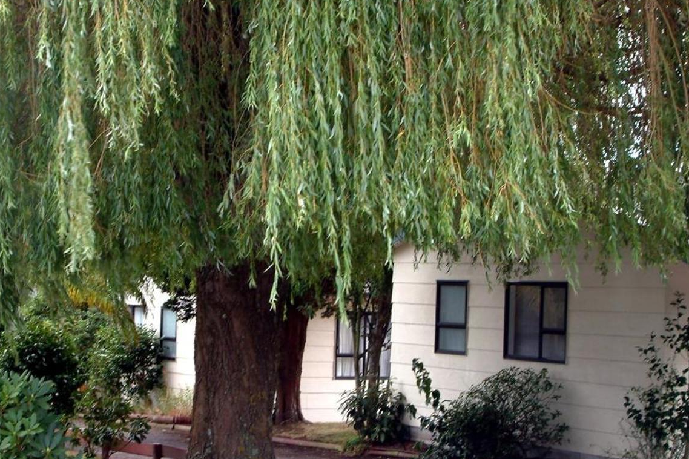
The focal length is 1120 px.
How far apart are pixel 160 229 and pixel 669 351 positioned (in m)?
8.45

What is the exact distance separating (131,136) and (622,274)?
9285 millimetres

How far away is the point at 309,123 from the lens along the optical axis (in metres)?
7.05

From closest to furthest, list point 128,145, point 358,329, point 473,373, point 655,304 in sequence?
1. point 128,145
2. point 655,304
3. point 473,373
4. point 358,329

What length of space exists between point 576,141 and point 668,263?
4515mm

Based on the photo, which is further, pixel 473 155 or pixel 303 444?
pixel 303 444

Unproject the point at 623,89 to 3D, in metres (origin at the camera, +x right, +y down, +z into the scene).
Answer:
(2.21, -1.11, 8.94)

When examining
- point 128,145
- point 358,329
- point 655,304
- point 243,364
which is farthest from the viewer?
point 358,329

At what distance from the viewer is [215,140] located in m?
8.14

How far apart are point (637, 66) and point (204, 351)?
5143mm

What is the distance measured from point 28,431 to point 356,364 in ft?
41.9

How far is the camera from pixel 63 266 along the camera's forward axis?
7608 mm

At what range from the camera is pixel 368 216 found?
7260 millimetres

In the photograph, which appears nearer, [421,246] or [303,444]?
[421,246]

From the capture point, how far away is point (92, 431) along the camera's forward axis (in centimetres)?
1453

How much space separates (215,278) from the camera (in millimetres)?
11272

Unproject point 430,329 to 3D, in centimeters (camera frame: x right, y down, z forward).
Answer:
(143, 165, 1843)

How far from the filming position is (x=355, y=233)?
26.6 feet

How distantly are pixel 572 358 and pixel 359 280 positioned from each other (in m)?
4.24

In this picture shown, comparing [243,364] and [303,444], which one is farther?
[303,444]

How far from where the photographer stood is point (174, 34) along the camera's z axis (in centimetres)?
741

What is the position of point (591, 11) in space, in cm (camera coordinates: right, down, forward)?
(184, -161, 838)

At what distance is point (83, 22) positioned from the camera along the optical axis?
6.97 m
